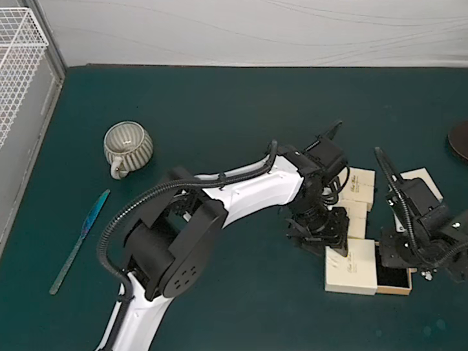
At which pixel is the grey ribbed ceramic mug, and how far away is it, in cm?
(128, 143), 107.4 cm
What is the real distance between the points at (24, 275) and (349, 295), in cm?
60.8
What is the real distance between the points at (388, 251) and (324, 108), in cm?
46.9
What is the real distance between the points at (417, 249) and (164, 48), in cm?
83.4
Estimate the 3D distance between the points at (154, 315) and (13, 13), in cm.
53.4
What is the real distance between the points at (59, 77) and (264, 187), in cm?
83.9
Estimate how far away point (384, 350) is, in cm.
81.8
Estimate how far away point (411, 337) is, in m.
0.827
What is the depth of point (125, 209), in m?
0.468
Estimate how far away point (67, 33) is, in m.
1.179
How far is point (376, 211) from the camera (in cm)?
97.3
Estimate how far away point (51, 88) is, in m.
1.225
